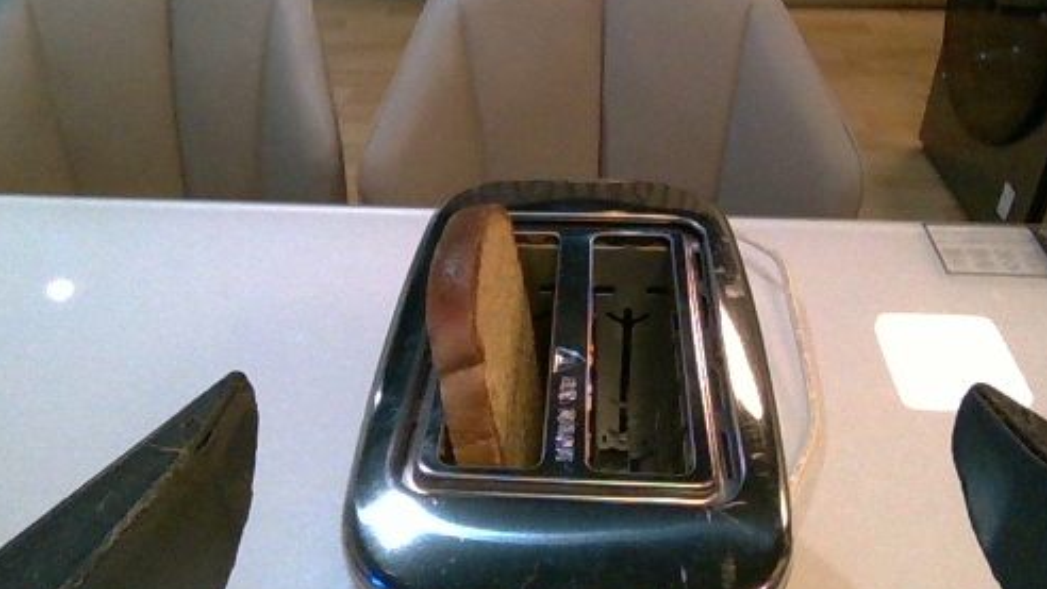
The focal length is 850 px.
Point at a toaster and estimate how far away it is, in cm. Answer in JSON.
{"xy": [603, 581], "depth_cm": 26.3}
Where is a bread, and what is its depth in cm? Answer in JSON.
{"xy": [479, 326], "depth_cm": 30.7}
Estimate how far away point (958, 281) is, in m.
0.69
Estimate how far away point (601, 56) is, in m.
0.91
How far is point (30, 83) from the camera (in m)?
0.95
